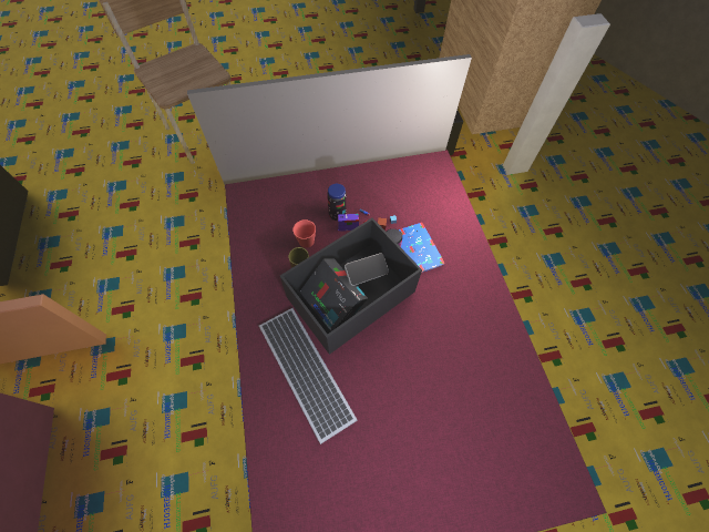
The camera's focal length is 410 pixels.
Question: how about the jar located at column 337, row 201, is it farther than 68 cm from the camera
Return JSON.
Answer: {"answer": true}

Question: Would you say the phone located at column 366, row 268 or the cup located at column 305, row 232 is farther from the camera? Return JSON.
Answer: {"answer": "cup"}

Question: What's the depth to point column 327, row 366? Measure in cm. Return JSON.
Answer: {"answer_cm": 133}

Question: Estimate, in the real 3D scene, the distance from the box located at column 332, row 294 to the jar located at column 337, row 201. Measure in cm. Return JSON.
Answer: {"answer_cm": 37}

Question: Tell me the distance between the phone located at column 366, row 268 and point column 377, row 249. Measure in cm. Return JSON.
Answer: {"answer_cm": 19}

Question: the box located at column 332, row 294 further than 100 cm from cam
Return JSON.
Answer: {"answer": true}

